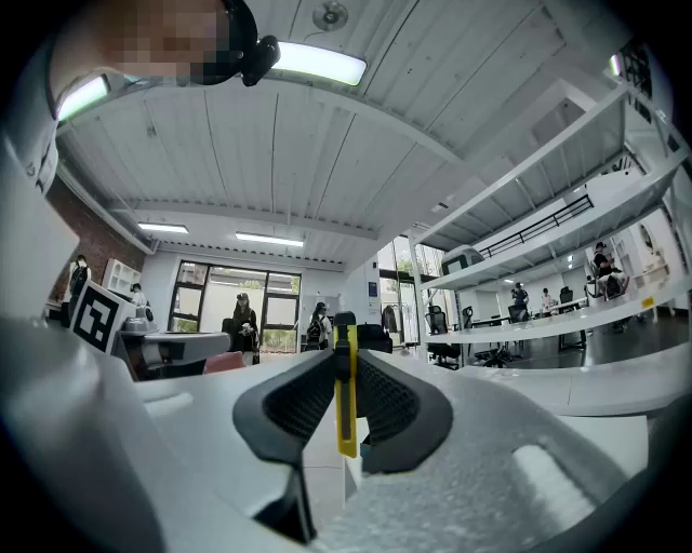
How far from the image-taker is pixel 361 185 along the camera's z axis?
6.626 feet

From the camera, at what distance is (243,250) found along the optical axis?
3.75 metres

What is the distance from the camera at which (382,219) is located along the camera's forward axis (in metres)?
2.72

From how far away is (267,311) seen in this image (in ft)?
13.20

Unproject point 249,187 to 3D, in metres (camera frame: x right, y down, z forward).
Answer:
(-1.361, -1.160, 1.925)

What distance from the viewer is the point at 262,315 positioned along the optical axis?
12.886 ft

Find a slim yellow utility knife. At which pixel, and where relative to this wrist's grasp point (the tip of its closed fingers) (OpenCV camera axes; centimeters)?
(345,389), offset (0.6, 2.8, -1.1)

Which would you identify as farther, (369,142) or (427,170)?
(427,170)

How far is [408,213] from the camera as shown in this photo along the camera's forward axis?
91.44 inches

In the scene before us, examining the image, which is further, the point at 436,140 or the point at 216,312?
the point at 216,312

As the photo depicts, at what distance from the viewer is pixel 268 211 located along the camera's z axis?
2417mm

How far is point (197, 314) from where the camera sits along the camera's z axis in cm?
322.9

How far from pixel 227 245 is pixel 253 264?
866mm

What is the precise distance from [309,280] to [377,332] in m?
2.95

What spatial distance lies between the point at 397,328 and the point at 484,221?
4.39 m

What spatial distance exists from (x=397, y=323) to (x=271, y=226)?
14.508ft

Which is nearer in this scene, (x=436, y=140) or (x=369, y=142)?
(x=436, y=140)

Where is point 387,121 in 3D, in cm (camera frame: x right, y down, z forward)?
(34.6, -127.0, 107.4)
